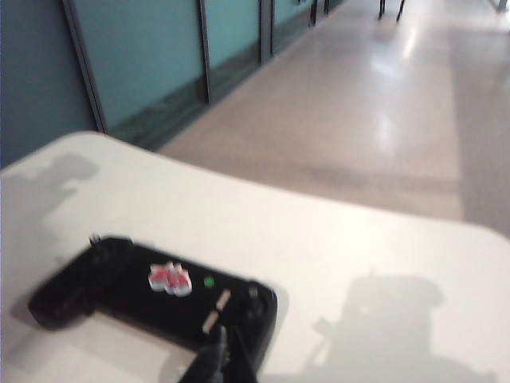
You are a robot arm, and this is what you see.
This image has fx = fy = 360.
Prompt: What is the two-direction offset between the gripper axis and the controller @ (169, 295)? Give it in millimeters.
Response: 80 millimeters left, 182 millimeters down

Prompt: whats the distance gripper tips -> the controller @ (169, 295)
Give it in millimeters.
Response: ~266 millimeters

